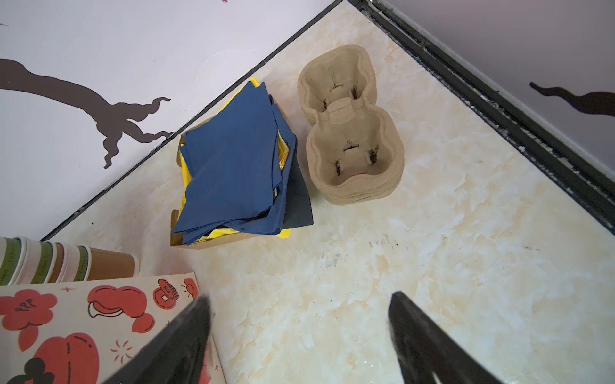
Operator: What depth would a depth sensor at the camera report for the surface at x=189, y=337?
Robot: 7.9 cm.
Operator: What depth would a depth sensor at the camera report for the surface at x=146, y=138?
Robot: 55.3 cm.
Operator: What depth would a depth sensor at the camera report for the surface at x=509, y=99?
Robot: 31.8 cm.
